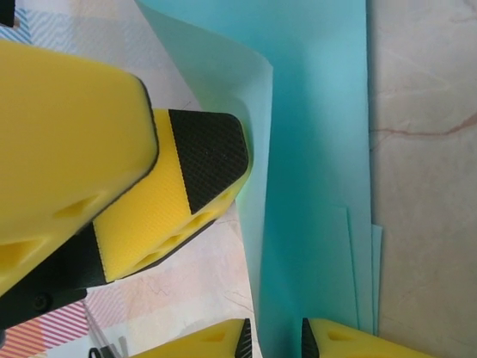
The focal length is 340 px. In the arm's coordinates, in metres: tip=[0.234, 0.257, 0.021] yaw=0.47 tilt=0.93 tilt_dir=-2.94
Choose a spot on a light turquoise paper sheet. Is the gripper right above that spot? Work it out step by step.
Light turquoise paper sheet: pixel (310, 249)
Spot straight below the gripper: (299, 324)
Offset right in the picture ≈ 0.003 m
Offset up in the picture ≈ 0.023 m
Picture right, in the arm's axes = (cos(yaw), sin(yaw)) = (cos(0.47), sin(0.47)) = (0.892, 0.453)
Picture up, in the arm's axes = (-sin(yaw), cos(yaw)) = (-0.453, 0.892)
Move = offset right × picture right + offset up × picture up = 0.003 × (0.892, 0.453) + 0.023 × (-0.453, 0.892) = (-0.008, 0.022) m
Goal = tip + move = (0.234, 0.257) + (-0.008, 0.022) = (0.226, 0.279) m
Distance to move = √((-0.008)² + 0.022²) = 0.023 m
Lined up (within 0.02 m)? 0.023 ≥ 0.02, so no
